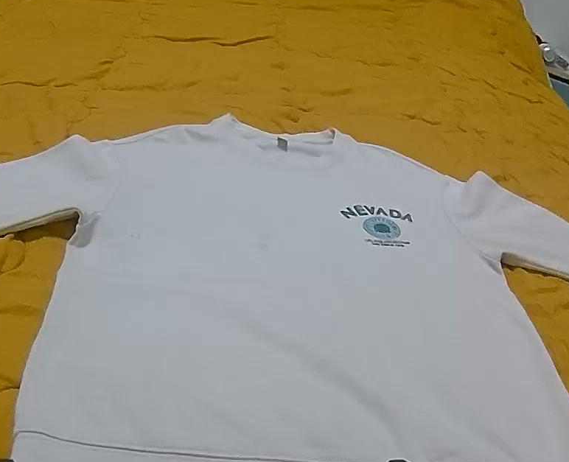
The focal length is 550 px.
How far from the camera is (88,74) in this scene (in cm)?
85.6

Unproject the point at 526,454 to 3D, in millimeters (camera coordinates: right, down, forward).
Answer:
(186, 155, 351)

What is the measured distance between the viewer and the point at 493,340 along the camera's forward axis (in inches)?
18.29

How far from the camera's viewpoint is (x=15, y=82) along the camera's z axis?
2.606 feet

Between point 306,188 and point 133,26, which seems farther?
point 133,26

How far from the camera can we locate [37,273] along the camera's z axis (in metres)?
0.415

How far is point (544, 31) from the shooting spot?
75.03 inches

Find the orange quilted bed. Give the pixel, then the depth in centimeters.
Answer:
(250, 19), 127.7 centimeters

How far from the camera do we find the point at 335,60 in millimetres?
1117

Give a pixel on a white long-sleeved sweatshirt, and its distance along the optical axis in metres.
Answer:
(264, 321), 0.426 metres

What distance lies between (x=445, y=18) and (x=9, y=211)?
1.443 meters

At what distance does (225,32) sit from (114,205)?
2.507 ft

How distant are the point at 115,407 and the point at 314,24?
121.3 centimetres

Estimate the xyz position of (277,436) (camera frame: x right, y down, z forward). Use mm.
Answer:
(-2, 129, 326)

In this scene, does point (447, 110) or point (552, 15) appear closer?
point (447, 110)

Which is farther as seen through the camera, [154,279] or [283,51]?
[283,51]

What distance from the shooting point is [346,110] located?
88.5 centimetres

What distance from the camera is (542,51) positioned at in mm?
1620

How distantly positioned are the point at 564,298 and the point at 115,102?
2.180 feet
